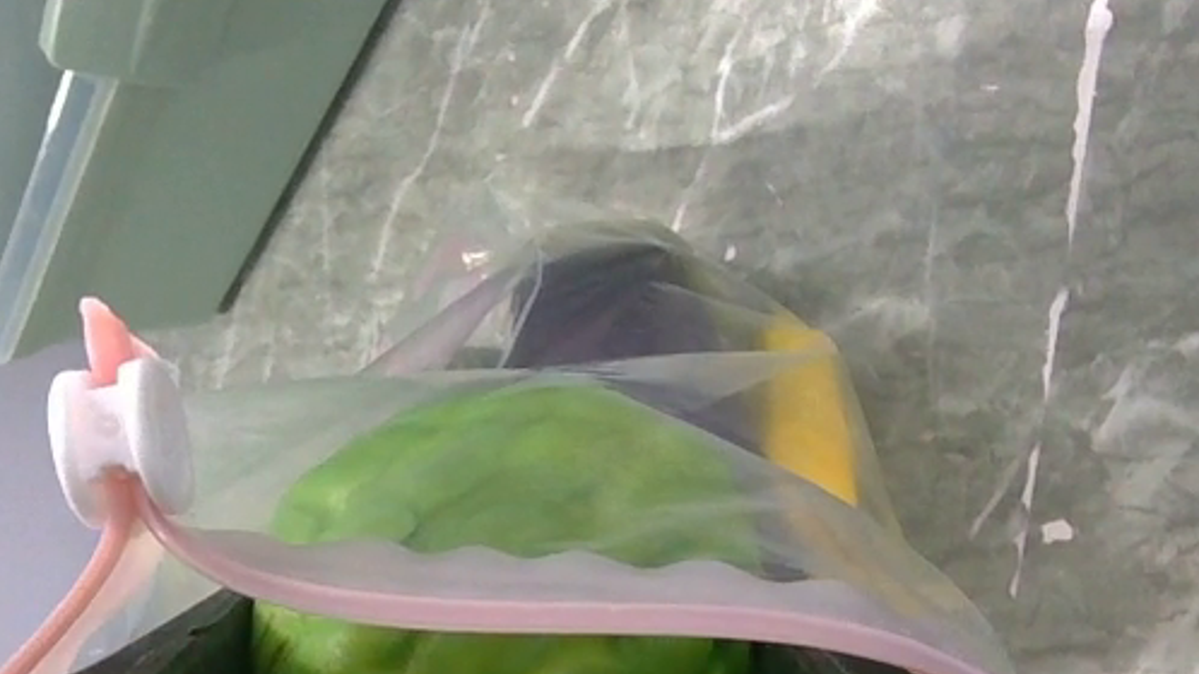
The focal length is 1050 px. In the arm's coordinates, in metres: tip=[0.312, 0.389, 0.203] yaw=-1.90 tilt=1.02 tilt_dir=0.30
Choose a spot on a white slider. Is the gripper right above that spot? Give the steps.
White slider: at (116, 439)
Going straight down, the gripper lands at: (512, 610)
Error right in the image ≈ -0.007 m
Error up in the image ≈ 0.027 m
Image right, in the arm's axes = (cos(yaw), sin(yaw)) = (cos(-1.90), sin(-1.90)) = (-0.323, -0.946)
Image up, in the arm's axes = (-sin(yaw), cos(yaw)) = (0.946, -0.323)
Move = error right × image right + error up × image up = -0.007 × (-0.323, -0.946) + 0.027 × (0.946, -0.323) = (0.028, -0.002) m
Goal = tip + move = (0.312, 0.389) + (0.028, -0.002) = (0.340, 0.387) m
Distance to move = √(0.028² + (-0.002)²) = 0.028 m
Lined up (within 0.02 m)? 0.028 ≥ 0.02, so no
